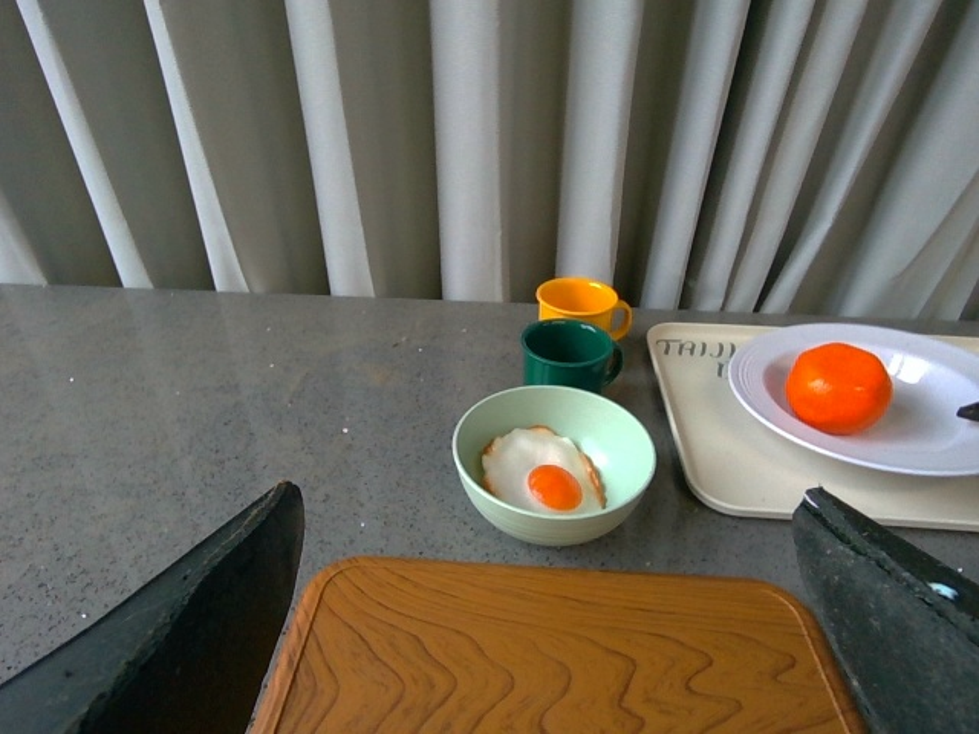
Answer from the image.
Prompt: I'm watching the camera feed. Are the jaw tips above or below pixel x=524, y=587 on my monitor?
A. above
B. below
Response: A

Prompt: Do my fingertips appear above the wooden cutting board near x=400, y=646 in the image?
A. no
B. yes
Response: B

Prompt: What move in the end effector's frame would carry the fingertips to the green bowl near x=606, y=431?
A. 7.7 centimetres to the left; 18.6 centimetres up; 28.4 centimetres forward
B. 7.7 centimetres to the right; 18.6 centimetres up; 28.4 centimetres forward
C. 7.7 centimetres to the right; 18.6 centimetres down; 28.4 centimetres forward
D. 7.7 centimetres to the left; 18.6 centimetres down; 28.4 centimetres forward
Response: C

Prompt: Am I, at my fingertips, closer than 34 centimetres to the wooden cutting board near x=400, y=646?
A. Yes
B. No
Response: A

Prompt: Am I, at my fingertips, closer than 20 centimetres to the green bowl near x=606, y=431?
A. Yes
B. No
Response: B

